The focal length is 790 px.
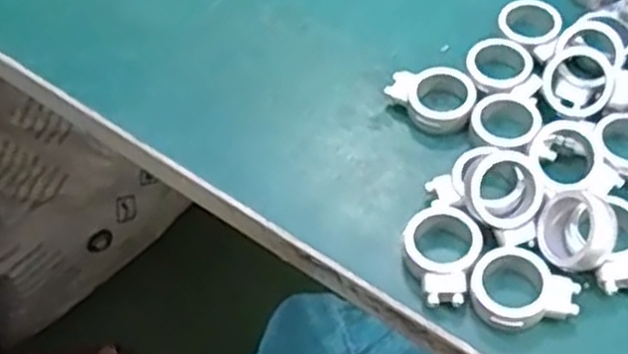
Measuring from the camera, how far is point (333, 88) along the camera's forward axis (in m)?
0.310

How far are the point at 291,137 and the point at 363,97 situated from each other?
32mm

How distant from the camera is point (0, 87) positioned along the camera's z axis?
87.5 centimetres

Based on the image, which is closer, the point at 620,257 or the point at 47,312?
the point at 620,257

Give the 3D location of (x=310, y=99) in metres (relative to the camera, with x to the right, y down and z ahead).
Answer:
(-0.001, -0.030, 0.306)

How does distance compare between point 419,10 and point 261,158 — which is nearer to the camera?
point 261,158

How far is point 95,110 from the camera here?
12.40 inches

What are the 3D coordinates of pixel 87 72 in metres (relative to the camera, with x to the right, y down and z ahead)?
(-0.089, -0.042, 0.327)

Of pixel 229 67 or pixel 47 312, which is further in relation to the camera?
pixel 47 312

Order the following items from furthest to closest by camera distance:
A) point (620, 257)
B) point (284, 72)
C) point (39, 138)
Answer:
point (39, 138) > point (284, 72) > point (620, 257)

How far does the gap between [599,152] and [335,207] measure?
3.71 inches

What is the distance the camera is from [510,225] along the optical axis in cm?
25.6

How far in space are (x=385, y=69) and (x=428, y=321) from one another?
0.367ft

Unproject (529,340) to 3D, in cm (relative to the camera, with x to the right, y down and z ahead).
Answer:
(6.8, 5.2, 24.2)

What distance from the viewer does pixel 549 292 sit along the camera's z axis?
239 mm

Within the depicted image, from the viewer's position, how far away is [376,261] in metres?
0.265

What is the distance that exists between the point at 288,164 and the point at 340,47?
0.060 metres

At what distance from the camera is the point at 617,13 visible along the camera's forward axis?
304 millimetres

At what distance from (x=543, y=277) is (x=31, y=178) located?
75.6 centimetres

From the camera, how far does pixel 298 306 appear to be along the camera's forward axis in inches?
14.84

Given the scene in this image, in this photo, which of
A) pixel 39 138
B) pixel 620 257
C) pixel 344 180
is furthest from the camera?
pixel 39 138

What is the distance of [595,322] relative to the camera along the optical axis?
0.241 metres

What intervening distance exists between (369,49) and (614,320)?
14.5cm
